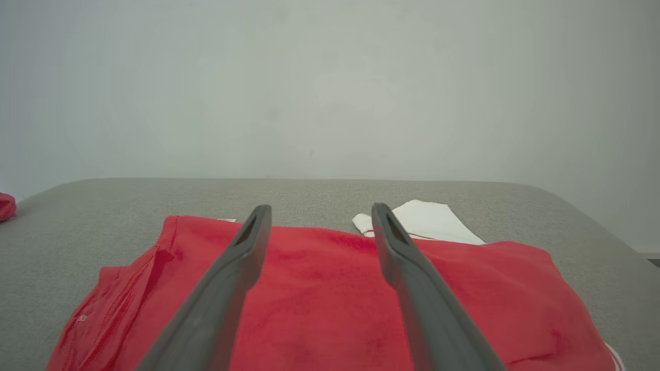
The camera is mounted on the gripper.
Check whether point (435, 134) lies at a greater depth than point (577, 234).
Yes
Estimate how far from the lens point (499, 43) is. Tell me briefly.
Depth: 50 centimetres.
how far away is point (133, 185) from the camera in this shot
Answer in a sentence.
It's roughly 49 centimetres from the lens.
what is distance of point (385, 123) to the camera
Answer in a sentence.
It's roughly 59 centimetres from the lens.
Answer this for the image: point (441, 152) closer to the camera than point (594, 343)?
No
